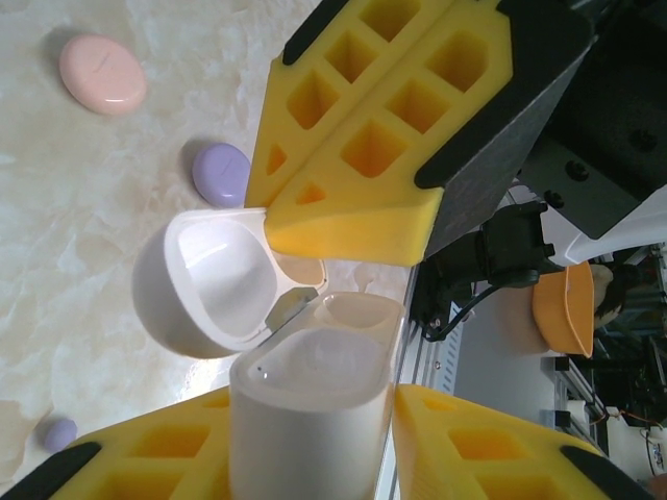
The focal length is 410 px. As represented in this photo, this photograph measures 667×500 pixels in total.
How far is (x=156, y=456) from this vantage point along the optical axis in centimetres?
6.9

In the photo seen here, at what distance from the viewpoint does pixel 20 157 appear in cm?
22.4

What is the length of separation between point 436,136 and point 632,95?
51mm

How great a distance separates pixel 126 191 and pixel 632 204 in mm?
264

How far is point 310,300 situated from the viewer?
3.56 inches

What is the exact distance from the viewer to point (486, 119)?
0.239 ft

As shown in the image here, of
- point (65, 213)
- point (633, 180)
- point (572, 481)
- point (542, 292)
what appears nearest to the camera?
point (572, 481)

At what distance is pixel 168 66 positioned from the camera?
30.4 cm

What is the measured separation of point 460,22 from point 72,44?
251mm

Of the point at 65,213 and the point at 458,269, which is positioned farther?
the point at 458,269

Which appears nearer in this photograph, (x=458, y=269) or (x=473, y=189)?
(x=473, y=189)

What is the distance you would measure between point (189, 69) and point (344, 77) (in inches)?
10.90

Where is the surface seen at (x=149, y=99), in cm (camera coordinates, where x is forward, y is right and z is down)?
(28.7, -12.5, -10.9)

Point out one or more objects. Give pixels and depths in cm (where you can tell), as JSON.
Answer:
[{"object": "white charging case", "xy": [314, 386]}, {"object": "closed purple case", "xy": [221, 173], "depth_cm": 29.7}, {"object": "closed pink case", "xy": [102, 73], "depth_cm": 24.6}]

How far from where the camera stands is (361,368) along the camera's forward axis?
71mm

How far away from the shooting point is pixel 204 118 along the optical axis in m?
0.319

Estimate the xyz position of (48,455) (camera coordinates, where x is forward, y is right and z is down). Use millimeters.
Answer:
(208, -143, 104)

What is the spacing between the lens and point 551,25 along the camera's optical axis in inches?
2.82
